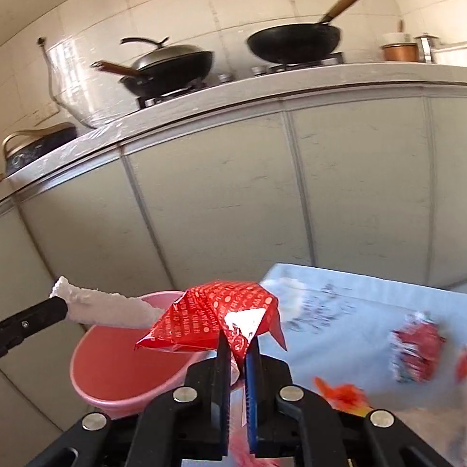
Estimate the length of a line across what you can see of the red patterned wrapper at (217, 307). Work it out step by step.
Actual span ~ 3.3 cm
Edges: (210, 349), (223, 281)
Span in the image = sqrt((223 - 210)**2 + (349 - 281)**2) = 69 px
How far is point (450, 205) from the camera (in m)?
0.703
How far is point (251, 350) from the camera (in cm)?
10.5
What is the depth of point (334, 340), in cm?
31.1
